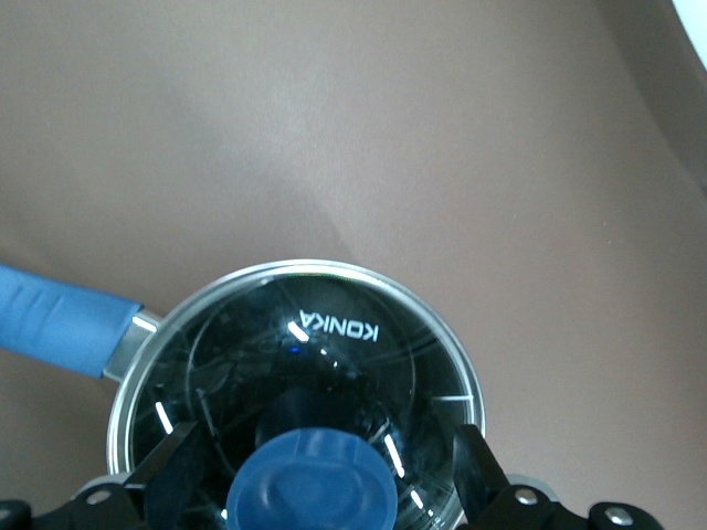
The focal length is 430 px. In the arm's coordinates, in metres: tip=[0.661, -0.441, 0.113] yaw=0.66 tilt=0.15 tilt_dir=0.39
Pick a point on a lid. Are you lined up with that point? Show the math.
Lid: at (285, 347)
Where the gripper would land: (330, 431)
Offset right in the image: about -0.017 m
Offset up in the image: about 0.021 m
Image right, in the arm's axes = (cos(yaw), sin(yaw)) = (cos(0.66), sin(0.66)) = (0.790, 0.613)
Image up, in the arm's axes = (-sin(yaw), cos(yaw)) = (-0.613, 0.790)
Move = offset right * image right + offset up * image up = -0.017 * (0.790, 0.613) + 0.021 * (-0.613, 0.790) = (-0.026, 0.006) m
New position = tip + move = (0.661, -0.441) + (-0.026, 0.006) = (0.635, -0.435) m
Distance to move = sqrt((-0.026)^2 + 0.006^2) = 0.027 m
Lined up (within 0.02 m)? 0.027 >= 0.02, so no
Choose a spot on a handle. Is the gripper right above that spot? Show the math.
Handle: at (62, 325)
Where the gripper would land: (330, 431)
Offset right in the image: about -0.110 m
Offset up in the image: about 0.037 m
Image right, in the arm's axes = (cos(yaw), sin(yaw)) = (cos(0.66), sin(0.66)) = (0.790, 0.613)
Image up, in the arm's axes = (-sin(yaw), cos(yaw)) = (-0.613, 0.790)
Move = offset right * image right + offset up * image up = -0.110 * (0.790, 0.613) + 0.037 * (-0.613, 0.790) = (-0.110, -0.038) m
New position = tip + move = (0.661, -0.441) + (-0.110, -0.038) = (0.551, -0.479) m
Distance to move = sqrt((-0.110)^2 + (-0.038)^2) = 0.116 m
Lined up (within 0.02 m)? 0.116 >= 0.02, so no
